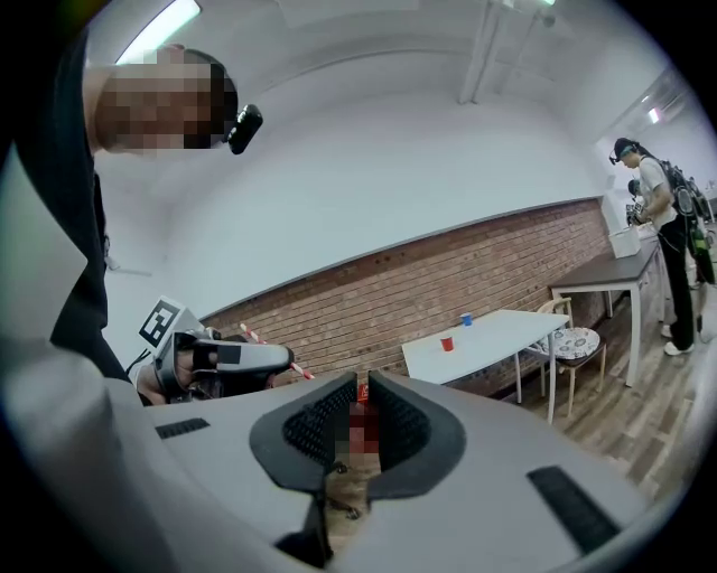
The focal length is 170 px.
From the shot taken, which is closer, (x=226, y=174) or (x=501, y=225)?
(x=501, y=225)

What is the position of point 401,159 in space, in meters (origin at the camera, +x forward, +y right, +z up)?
(1.135, 0.319, 1.024)

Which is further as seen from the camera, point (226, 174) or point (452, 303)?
point (226, 174)

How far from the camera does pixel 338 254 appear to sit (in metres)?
1.149

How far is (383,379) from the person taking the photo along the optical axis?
9.0 cm

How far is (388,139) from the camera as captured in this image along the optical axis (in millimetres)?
1151

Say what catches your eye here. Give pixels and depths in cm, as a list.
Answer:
- red cup (448, 345): 79.5 cm

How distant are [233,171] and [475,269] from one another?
2.426 m

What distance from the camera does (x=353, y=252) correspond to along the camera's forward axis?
44.82 inches

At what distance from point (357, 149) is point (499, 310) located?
5.653 ft

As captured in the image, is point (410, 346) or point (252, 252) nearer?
point (410, 346)

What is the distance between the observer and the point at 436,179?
110.5 centimetres

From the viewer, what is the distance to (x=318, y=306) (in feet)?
4.280

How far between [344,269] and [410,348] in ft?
2.464

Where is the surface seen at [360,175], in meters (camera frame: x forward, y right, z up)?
(1.154, -0.008, 0.868)

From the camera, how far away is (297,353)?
130.9 cm

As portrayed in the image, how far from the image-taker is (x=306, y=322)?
1.310 m

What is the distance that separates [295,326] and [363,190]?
118.5cm
